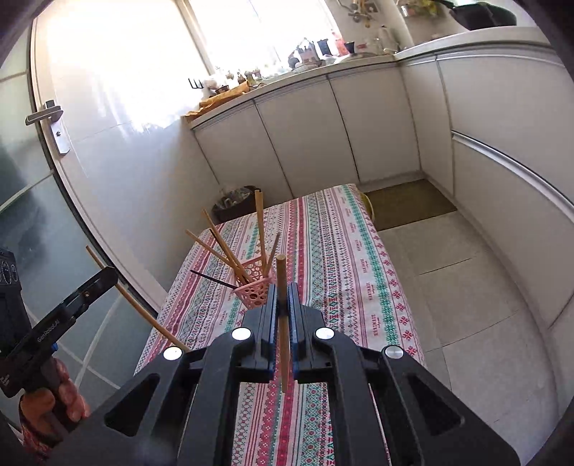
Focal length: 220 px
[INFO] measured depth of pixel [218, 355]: 6.3 cm.
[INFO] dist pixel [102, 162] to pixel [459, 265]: 130.6 cm.
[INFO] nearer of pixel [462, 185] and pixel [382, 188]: Pixel [462, 185].
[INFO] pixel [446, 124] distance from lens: 62.4 cm.
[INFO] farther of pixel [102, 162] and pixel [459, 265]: Pixel [459, 265].
